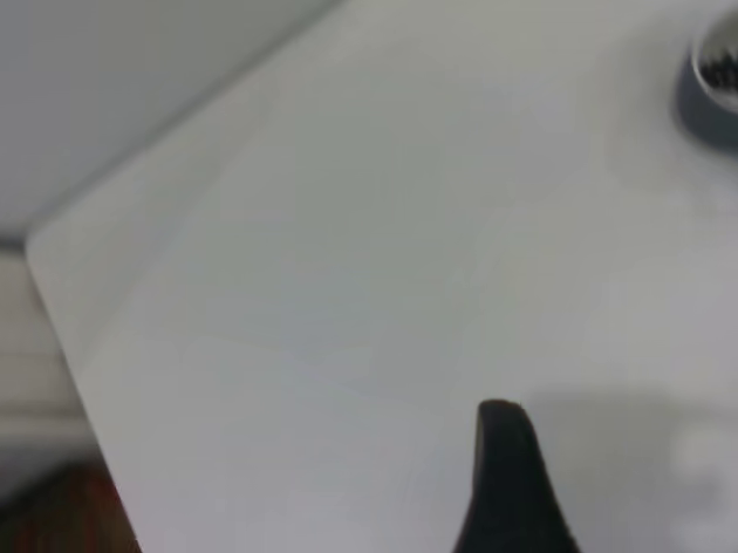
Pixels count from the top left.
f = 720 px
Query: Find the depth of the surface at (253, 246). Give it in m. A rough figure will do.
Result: Around 0.63 m
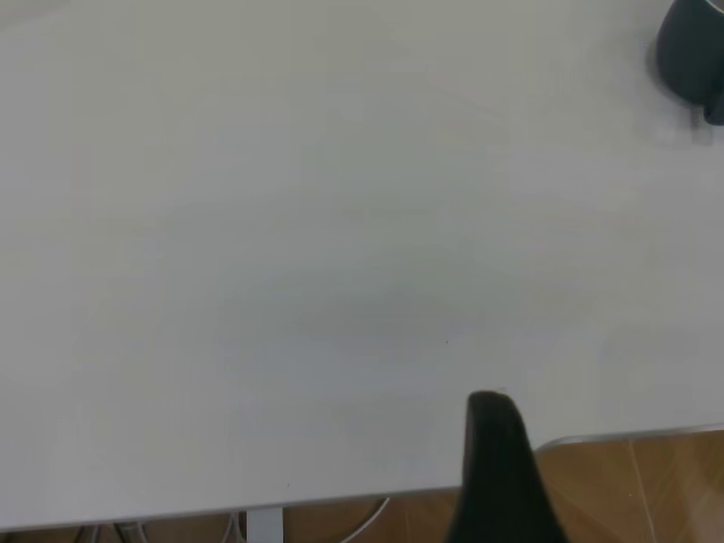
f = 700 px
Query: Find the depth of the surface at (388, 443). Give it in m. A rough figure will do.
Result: Around 0.44 m
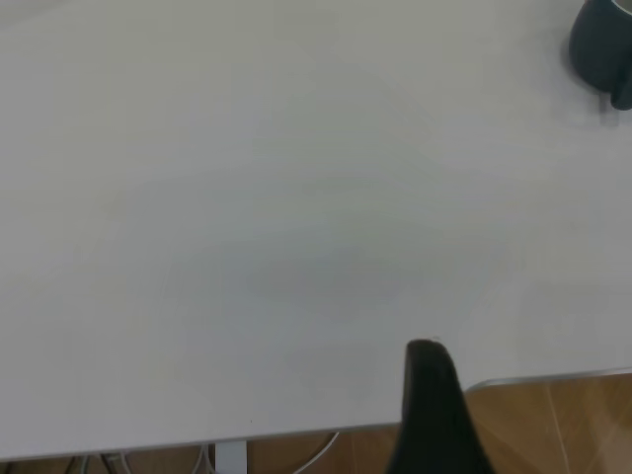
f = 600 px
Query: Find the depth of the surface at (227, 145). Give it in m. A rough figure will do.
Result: Around 0.53 m
